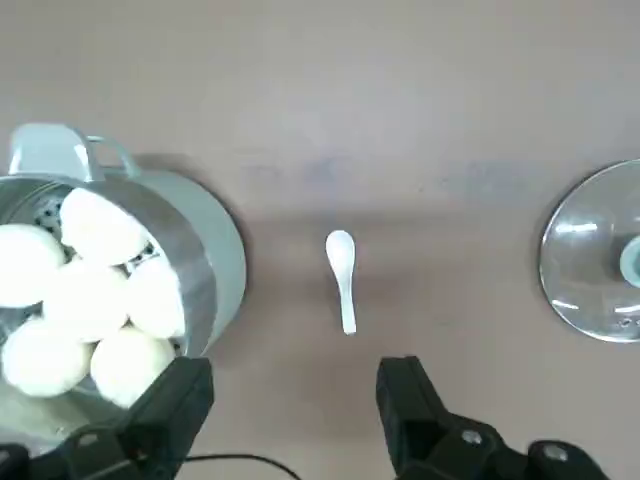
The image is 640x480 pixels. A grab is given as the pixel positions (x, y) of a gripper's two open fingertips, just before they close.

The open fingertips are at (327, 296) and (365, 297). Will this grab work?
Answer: Yes

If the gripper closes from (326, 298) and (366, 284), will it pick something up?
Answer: Yes

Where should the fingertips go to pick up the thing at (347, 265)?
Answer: [[330, 284], [360, 279]]

